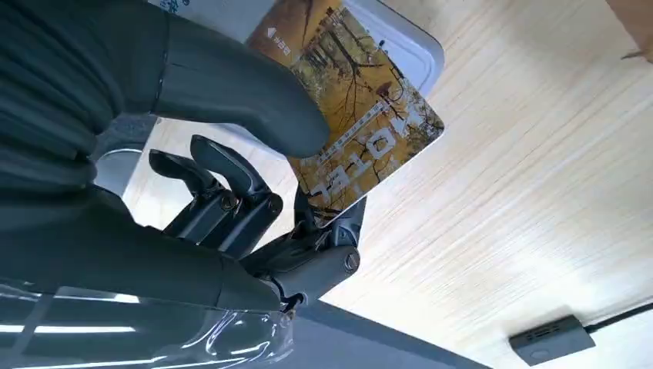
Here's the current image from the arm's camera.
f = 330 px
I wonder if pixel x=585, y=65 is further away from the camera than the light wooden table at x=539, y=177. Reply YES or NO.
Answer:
NO
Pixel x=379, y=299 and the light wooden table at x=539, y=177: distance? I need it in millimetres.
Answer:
156
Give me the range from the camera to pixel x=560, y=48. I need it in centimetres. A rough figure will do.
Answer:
16
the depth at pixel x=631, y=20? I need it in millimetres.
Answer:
151
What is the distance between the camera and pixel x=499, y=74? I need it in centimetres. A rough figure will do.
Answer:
16
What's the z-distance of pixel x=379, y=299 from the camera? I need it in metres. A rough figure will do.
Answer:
0.28
